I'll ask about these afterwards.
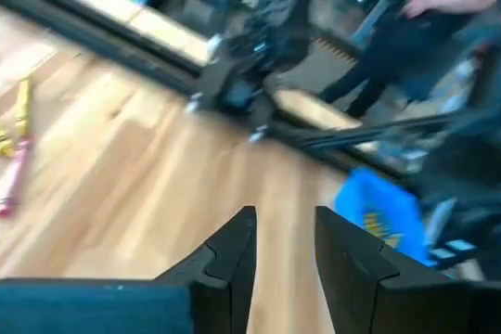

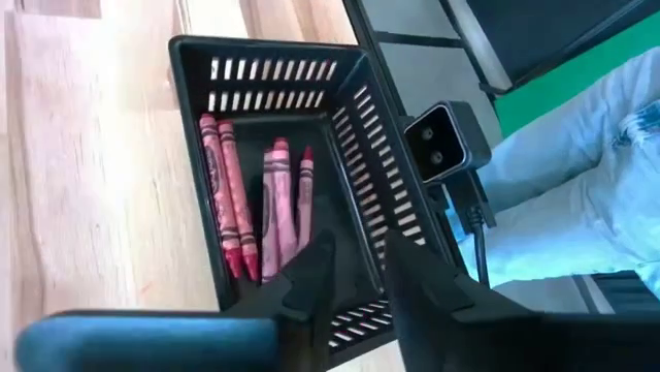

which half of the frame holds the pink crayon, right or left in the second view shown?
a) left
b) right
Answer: a) left
